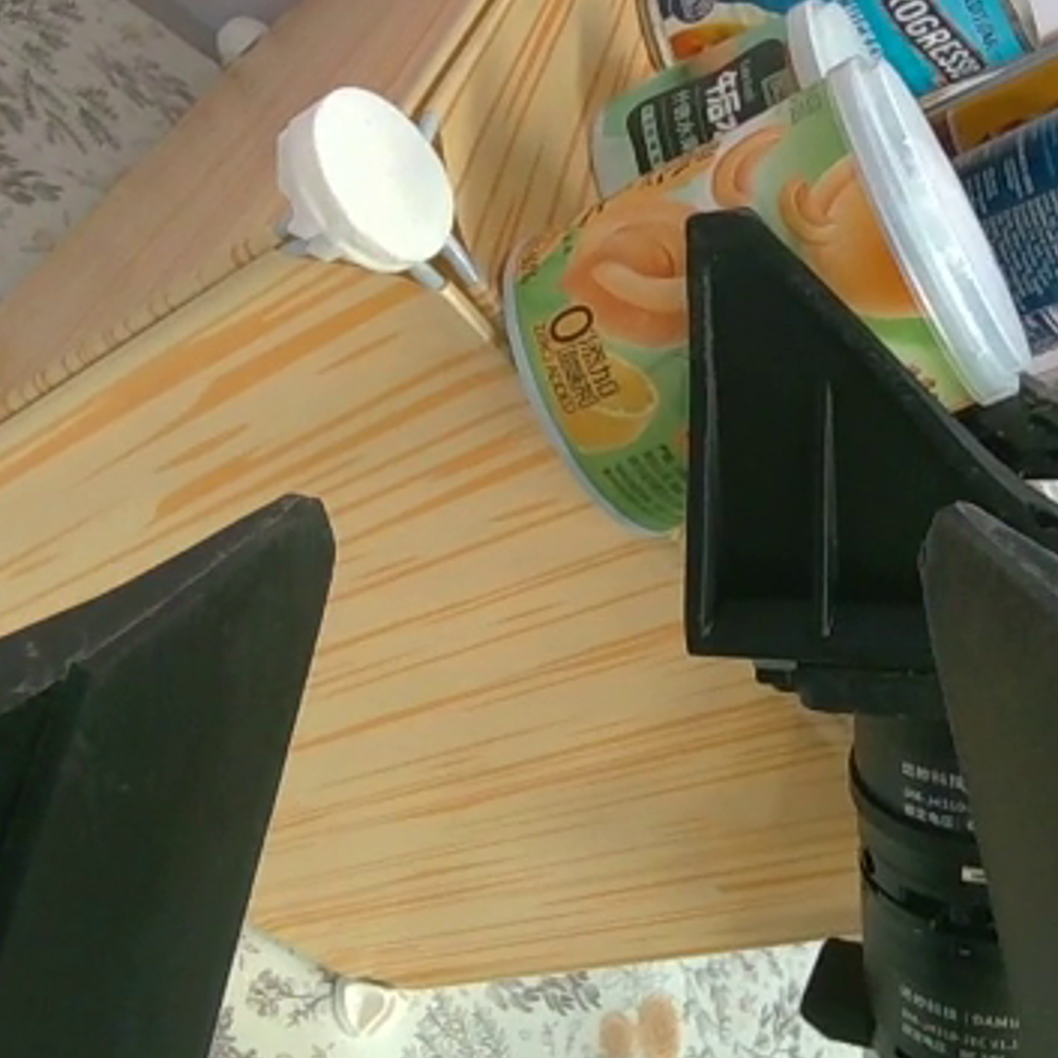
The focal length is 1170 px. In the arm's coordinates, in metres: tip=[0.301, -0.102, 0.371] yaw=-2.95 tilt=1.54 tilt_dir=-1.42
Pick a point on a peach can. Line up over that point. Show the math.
Peach can: pixel (846, 175)
Spot straight below the gripper: left of the picture
Gap right in the picture ≈ 0.042 m
Gap up in the picture ≈ 0.090 m
Picture right, in the arm's axes = (cos(yaw), sin(yaw)) = (cos(-2.95), sin(-2.95)) = (-0.982, -0.190)
Picture up, in the arm's axes = (-sin(yaw), cos(yaw)) = (0.190, -0.982)
Move = gap right × picture right + gap up × picture up = 0.042 × (-0.982, -0.190) + 0.090 × (0.190, -0.982) = (-0.024, -0.096) m
New position = tip + move = (0.301, -0.102) + (-0.024, -0.096) = (0.277, -0.198) m
Length of the move = √((-0.024)² + (-0.096)²) = 0.099 m
Lined up to begin with (within 0.02 m)? 0.099 ≥ 0.02, so no
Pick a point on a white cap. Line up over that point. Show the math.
White cap: pixel (367, 184)
Spot straight below the gripper: left of the picture
Gap right in the picture ≈ -0.013 m, after correcting for the viewing angle (in raw pixels, the point is right of the landing spot)
Gap up in the picture ≈ 0.084 m
Picture right, in the arm's axes = (cos(yaw), sin(yaw)) = (cos(-2.95), sin(-2.95)) = (-0.982, -0.190)
Picture up, in the arm's axes = (-sin(yaw), cos(yaw)) = (0.190, -0.982)
Move = gap right × picture right + gap up × picture up = -0.013 × (-0.982, -0.190) + 0.084 × (0.190, -0.982) = (0.029, -0.080) m
New position = tip + move = (0.301, -0.102) + (0.029, -0.080) = (0.330, -0.182) m
Length of the move = √(0.029² + (-0.080)²) = 0.085 m
Lined up to begin with (within 0.02 m)? 0.085 ≥ 0.02, so no
